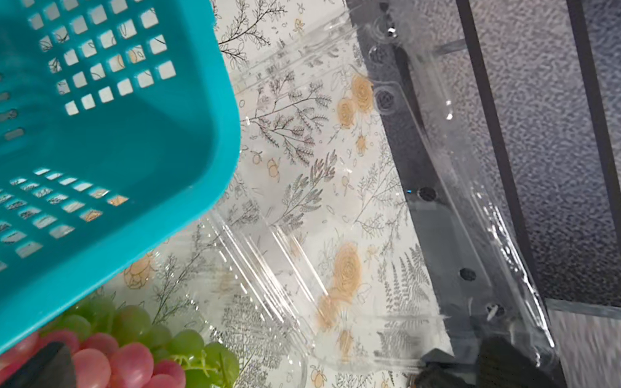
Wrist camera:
1. Depth reading at the spot at [505, 116], in mm?
467 mm
2. Tell me the distance from the viewpoint to the spot at [605, 170]. Answer in mm.
442 mm
3. Which is the more faraway one, the spot at [489, 363] or the spot at [265, 329]?
The spot at [265, 329]
4. Work out how far the spot at [505, 116] is from the spot at [605, 170]. Answer in mm.
99 mm
